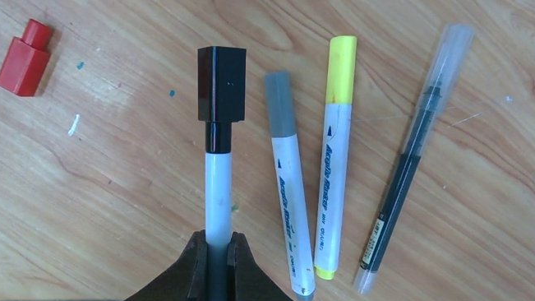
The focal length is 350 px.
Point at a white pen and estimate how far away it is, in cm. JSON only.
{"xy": [342, 48], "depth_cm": 16.2}
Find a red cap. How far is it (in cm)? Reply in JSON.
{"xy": [25, 63], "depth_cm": 15.8}
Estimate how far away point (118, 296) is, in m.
0.202
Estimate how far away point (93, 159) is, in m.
0.182
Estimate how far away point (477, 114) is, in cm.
17.9
